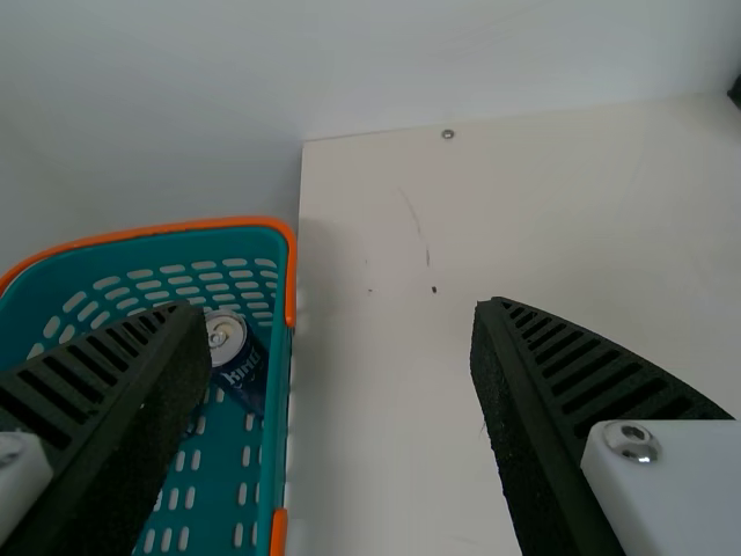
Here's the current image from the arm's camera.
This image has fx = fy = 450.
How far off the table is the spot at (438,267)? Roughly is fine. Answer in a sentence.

Measured up from the table, the spot at (438,267) is at 0mm.

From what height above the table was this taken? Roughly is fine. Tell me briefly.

The camera is 355mm above the table.

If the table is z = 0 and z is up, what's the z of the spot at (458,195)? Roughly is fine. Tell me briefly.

The spot at (458,195) is 0mm above the table.

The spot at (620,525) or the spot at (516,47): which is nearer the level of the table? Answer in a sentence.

Of the spot at (620,525) and the spot at (516,47), the spot at (516,47) is lower.

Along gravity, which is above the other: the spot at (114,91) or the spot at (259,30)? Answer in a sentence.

Of the spot at (114,91) and the spot at (259,30), the spot at (259,30) is higher.

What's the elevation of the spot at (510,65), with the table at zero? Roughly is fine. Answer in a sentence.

Measured up from the table, the spot at (510,65) is at 64mm.

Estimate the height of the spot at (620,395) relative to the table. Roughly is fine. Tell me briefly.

The spot at (620,395) is 271mm above the table.

